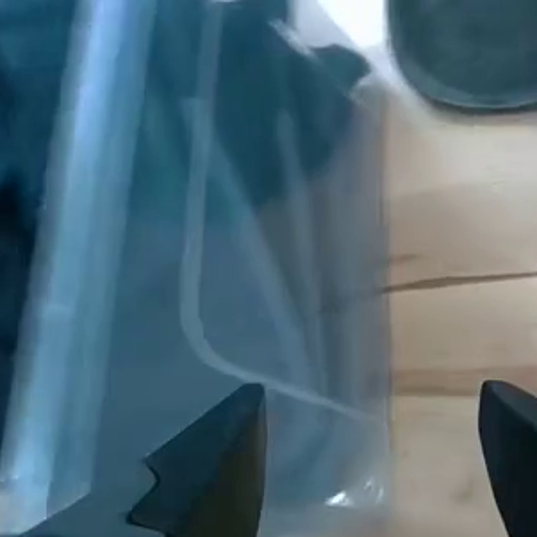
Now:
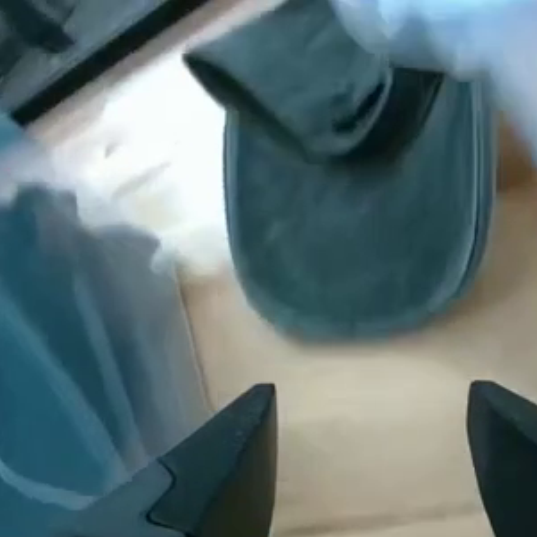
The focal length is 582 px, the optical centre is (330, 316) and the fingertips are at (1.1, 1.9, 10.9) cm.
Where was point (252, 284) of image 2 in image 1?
[402, 56]
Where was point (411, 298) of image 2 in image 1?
out of view
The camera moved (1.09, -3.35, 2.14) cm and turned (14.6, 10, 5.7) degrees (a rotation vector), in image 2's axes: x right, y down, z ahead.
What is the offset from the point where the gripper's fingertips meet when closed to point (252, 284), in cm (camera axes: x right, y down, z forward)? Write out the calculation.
Match in image 1: (402, 56)
Lens distortion: small
Corrected for the turn = (402, 56) rotated by (-14.6, -10, -5.7) degrees = (281, 219)
Shift in y = 219 − 284 = -65 px
Pixels from centre = 219 − 316 = -97 px
Depth = (focal length × move down − pixels from centre × move ahead) ÷ shift = (582 × (-3.35) − (-97) × 2.14) ÷ (-65) = (-1949.7 − (-207.58)) ÷ (-65) = -1742.12 ÷ (-65) = 26.8 cm
Right of the camera = (x − centre x) × depth ÷ focal length = (252 − 330) × 26.8 ÷ 582 = -3.6 cm
Down from the camera = (y − centre y) × depth ÷ focal length = (284 − 316) × 26.8 ÷ 582 = -1.5 cm
Offset = (right, down, depth) − fingertips = (-3.6, -1.5, 26.8) − (1.1, 1.9, 10.9) = (-4.7, -3.4, 15.9) cm
Is that point where the fingertips would close? no
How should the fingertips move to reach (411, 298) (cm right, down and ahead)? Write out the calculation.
Match in image 1: out of view, so can't triangulate
Depth by eye ≈ 21.9 cm
Right of the camera = (x − centre x) × depth ÷ focal length = (411 − 330) × 21.9 ÷ 582 = 3.0 cm
Down from the camera = (y − centre y) × depth ÷ focal length = (298 − 316) × 21.9 ÷ 582 = -0.7 cm
Offset = (right, down, depth) − fingertips = (3.0, -0.7, 21.9) − (1.1, 1.9, 10.9) = (1.9, -2.6, 11.0) cm
Is that point where the fingertips would close? no
